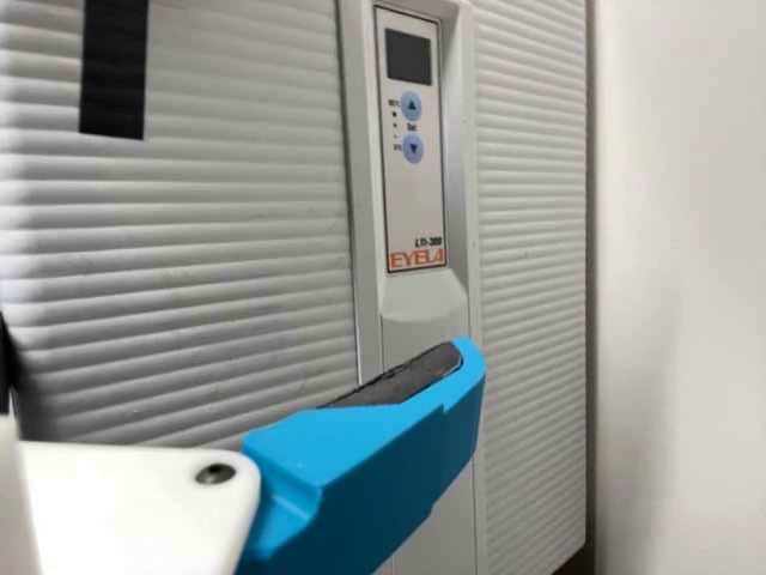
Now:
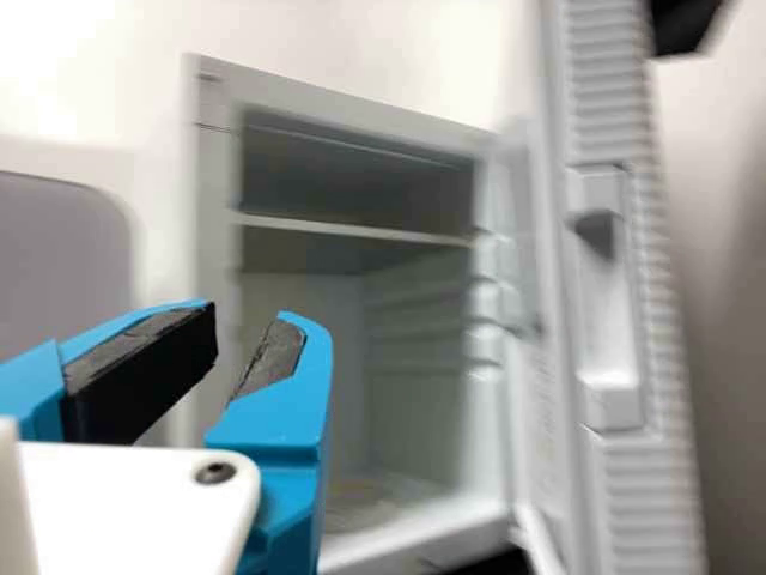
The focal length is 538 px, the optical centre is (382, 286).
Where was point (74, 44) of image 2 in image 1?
out of view
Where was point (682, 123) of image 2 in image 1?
out of view
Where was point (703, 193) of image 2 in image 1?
out of view
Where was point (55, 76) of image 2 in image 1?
out of view
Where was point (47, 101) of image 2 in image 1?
out of view
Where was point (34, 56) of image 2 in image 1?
out of view
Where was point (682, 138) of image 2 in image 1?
out of view
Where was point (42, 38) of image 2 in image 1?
out of view
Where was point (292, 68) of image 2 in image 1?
out of view
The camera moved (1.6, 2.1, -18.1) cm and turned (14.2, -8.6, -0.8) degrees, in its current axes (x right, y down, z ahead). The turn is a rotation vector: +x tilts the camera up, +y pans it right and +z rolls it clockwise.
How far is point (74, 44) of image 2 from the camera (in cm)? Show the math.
Same point in image 1: out of view, so can't triangulate
Estimated depth ≈ 44.6 cm
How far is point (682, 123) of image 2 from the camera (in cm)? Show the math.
Same point in image 1: out of view, so can't triangulate
Estimated depth ≈ 49.4 cm
